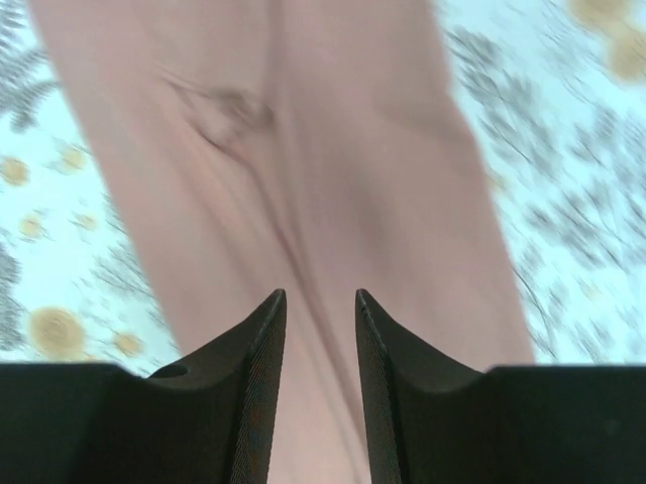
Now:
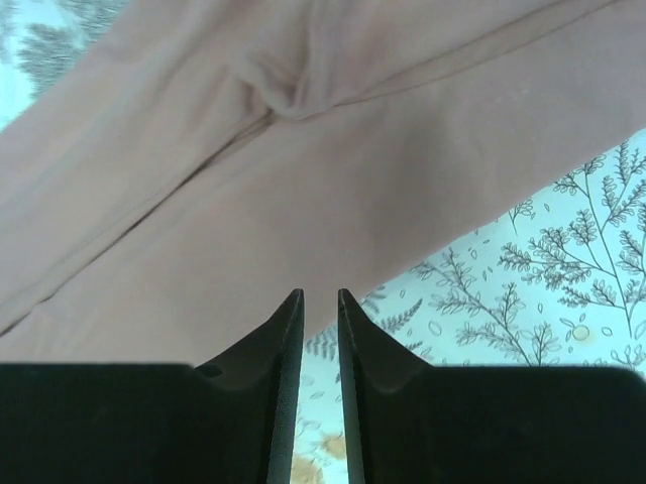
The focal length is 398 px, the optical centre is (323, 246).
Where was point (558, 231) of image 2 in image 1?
[578, 197]
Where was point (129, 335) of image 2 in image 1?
[162, 285]
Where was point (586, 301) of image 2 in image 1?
[598, 262]
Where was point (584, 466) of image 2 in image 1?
on the gripper
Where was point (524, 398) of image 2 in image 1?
on the gripper
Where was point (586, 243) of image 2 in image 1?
[601, 209]
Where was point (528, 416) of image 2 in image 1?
on the gripper
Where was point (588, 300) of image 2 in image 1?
[600, 262]
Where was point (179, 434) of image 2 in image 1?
on the gripper
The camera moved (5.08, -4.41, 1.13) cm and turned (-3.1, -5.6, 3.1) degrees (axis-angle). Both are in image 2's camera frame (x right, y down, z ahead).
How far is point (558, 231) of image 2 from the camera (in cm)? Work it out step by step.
In image 1: (578, 197)
Lens distortion: small
Without the rotation = (578, 197) rotated by (3.1, 5.6, -3.1) degrees = (636, 155)
Disparity in x = 636 − 558 = 78 px
Pixels from centre = 636 − 323 = 313 px
Depth = (focal length × move right − pixels from centre × move ahead) / disparity = (398 × 5.08 − 313 × 1.13) / 78 = (2021.84 − 353.69) / 78 = 1668.15 / 78 = 21.4 cm
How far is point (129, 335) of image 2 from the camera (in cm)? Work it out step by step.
In image 1: (162, 285)
Lens distortion: small
Without the rotation = (162, 285) rotated by (3.1, 5.6, -3.1) degrees = (208, 270)
Disparity in x = 208 − 129 = 79 px
Pixels from centre = 208 − 323 = -115 px
Depth = (focal length × move right − pixels from centre × move ahead) / disparity = (398 × 5.08 − (-115) × 1.13) / 79 = (2021.84 − (-129.95)) / 79 = 2151.79 / 79 = 27.2 cm
